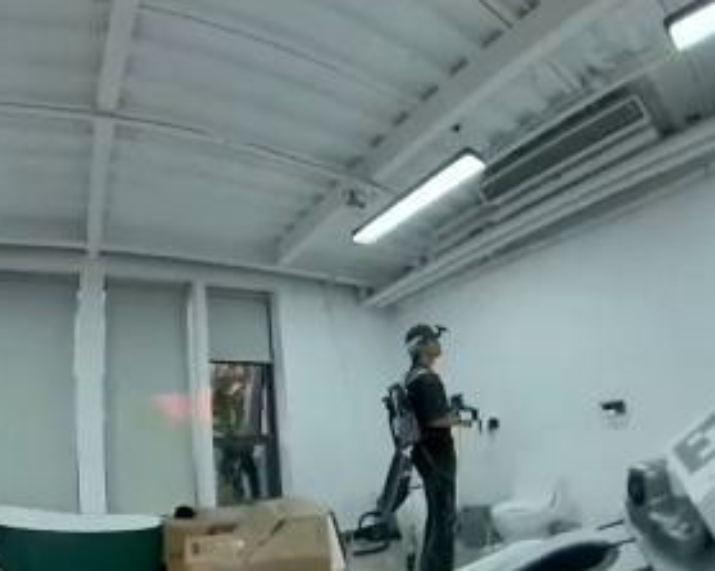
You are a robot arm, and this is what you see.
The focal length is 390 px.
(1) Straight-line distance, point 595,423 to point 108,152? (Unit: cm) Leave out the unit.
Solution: 382
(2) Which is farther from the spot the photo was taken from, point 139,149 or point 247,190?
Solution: point 247,190
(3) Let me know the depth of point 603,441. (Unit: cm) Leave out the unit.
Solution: 266
